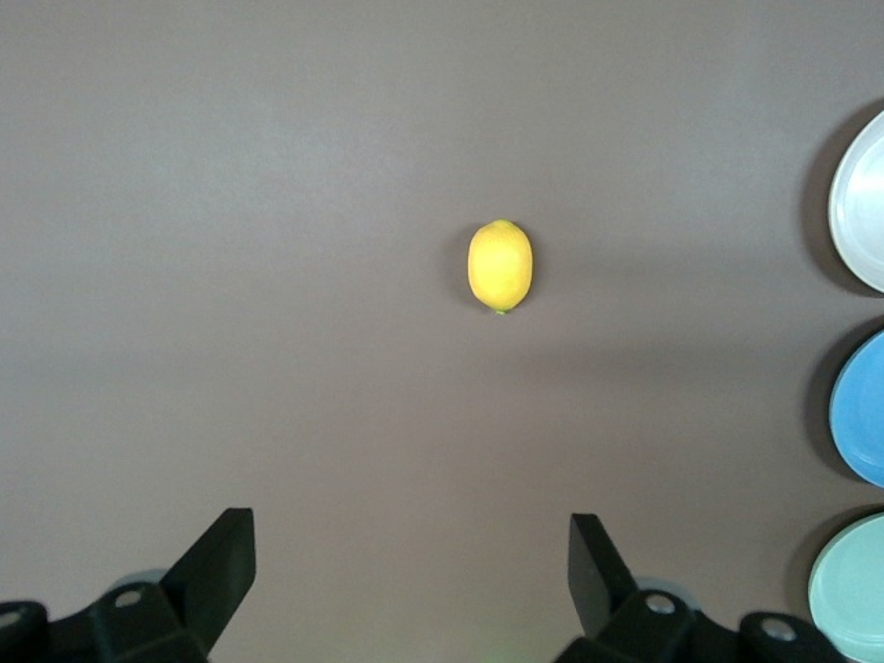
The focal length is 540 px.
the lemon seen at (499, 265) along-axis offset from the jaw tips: 13.6 in.
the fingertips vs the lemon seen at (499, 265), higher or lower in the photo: Lower.
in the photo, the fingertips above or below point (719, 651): Above.
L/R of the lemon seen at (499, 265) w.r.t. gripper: Right.
